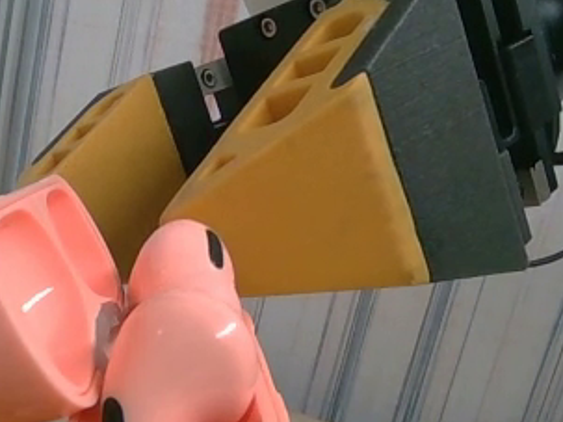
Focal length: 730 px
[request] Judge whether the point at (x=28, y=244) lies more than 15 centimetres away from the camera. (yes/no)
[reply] no
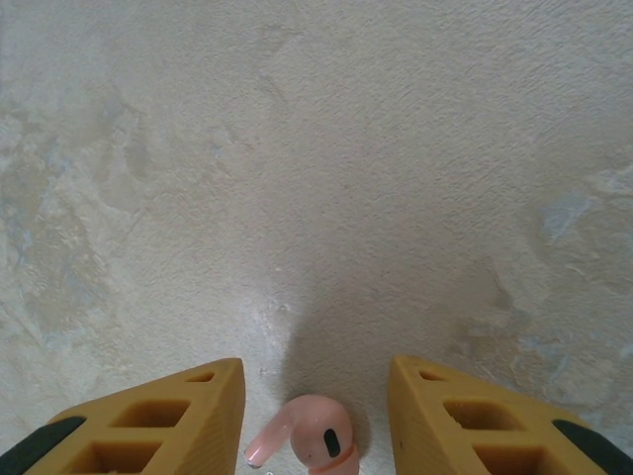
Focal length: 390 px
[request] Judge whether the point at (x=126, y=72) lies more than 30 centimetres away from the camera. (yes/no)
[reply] no
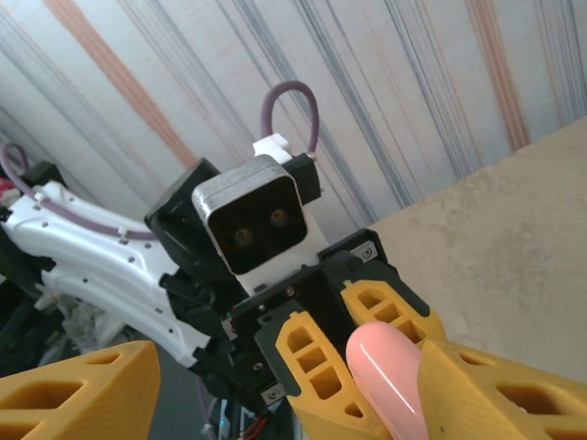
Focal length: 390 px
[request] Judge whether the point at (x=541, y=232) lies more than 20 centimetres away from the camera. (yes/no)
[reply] yes
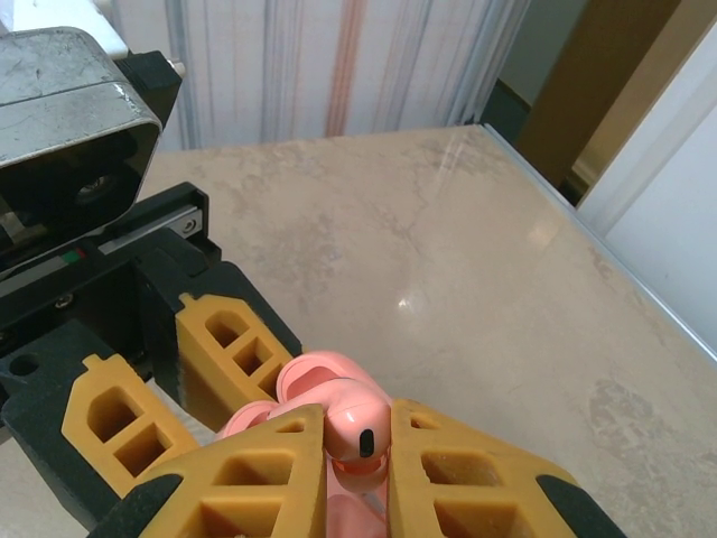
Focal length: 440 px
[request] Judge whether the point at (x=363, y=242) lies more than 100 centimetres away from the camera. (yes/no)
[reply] no
